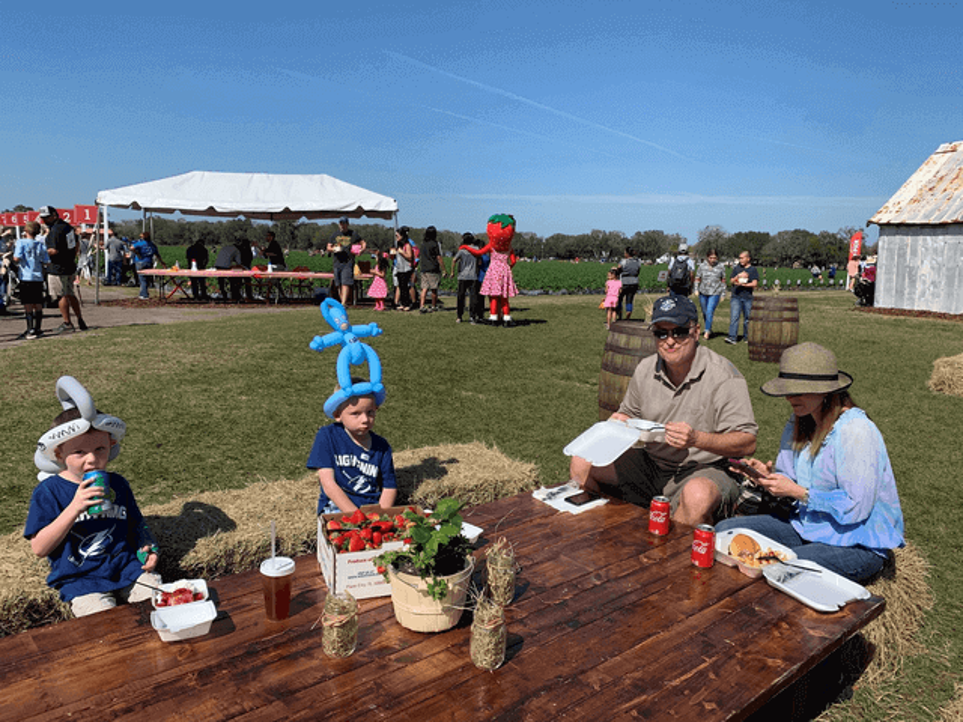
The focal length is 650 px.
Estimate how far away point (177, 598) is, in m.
2.44
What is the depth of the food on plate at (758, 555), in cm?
296.1
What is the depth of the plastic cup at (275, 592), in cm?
238.3
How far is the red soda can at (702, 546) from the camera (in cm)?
287.1
